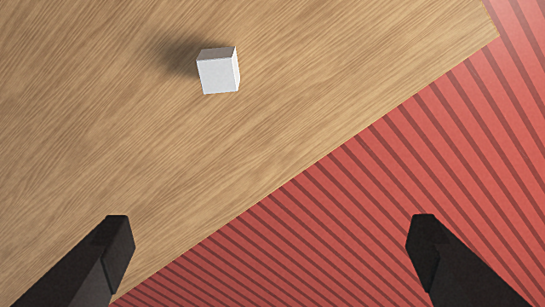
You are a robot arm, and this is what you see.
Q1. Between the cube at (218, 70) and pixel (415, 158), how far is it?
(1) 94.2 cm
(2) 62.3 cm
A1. (1)

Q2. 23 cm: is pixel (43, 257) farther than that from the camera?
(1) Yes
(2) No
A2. (1)

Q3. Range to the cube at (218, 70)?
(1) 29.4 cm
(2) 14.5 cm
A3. (1)

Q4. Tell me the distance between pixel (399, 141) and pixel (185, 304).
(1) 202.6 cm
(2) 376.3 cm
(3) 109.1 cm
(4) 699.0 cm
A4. (3)

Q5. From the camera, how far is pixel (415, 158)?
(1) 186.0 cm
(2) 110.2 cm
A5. (2)

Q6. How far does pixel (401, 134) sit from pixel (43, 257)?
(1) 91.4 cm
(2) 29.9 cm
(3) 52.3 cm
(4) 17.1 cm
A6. (1)

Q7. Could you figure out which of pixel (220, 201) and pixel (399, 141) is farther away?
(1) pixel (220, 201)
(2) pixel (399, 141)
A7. (2)

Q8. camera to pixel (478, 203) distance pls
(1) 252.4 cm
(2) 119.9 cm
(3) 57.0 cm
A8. (2)

